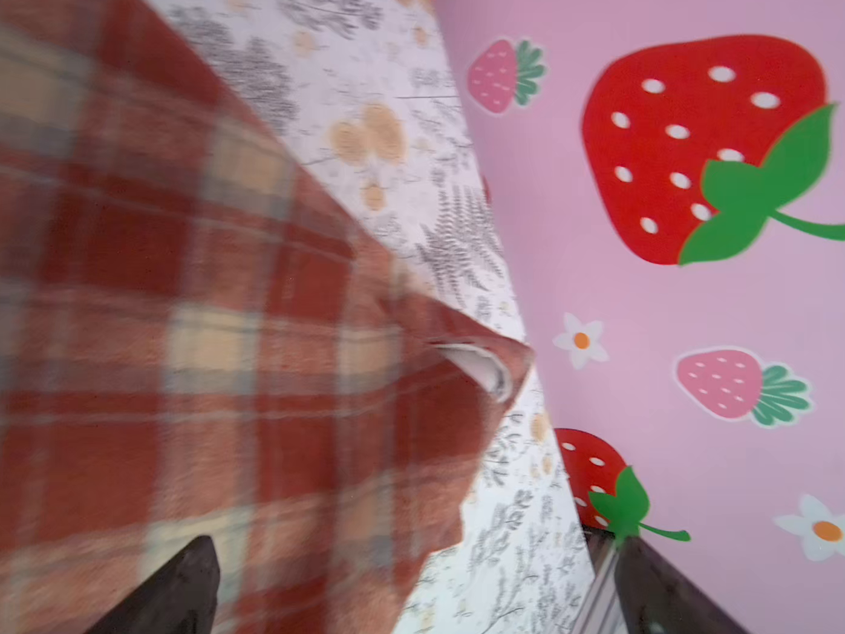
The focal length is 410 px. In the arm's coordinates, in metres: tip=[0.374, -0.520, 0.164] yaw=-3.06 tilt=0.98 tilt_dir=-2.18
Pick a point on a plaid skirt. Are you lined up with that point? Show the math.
Plaid skirt: at (107, 321)
Going straight down, the gripper lands at: (209, 492)
Error right in the image ≈ -0.049 m
Error up in the image ≈ 0.071 m
Image right, in the arm's axes = (cos(yaw), sin(yaw)) = (cos(-3.06), sin(-3.06)) = (-0.997, -0.082)
Image up, in the arm's axes = (-sin(yaw), cos(yaw)) = (0.082, -0.997)
Move = error right * image right + error up * image up = -0.049 * (-0.997, -0.082) + 0.071 * (0.082, -0.997) = (0.055, -0.067) m
Target = tip + move = (0.374, -0.520) + (0.055, -0.067) = (0.429, -0.587) m
Length of the move = sqrt(0.055^2 + (-0.067)^2) = 0.087 m
Lined up (within 0.02 m)? 0.087 >= 0.02, so no
